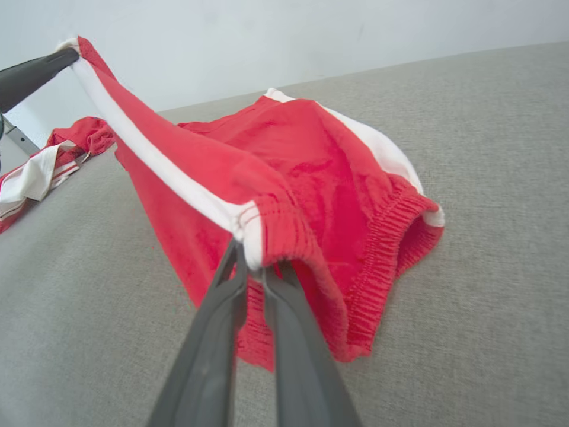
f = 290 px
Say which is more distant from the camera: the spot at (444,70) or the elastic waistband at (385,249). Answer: the spot at (444,70)
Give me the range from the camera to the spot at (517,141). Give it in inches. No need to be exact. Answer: 8 inches
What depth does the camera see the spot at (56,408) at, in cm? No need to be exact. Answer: 20 centimeters
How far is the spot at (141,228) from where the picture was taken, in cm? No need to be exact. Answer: 29 centimeters
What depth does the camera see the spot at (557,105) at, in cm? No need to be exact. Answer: 23 centimeters
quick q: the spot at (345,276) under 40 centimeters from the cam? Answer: yep
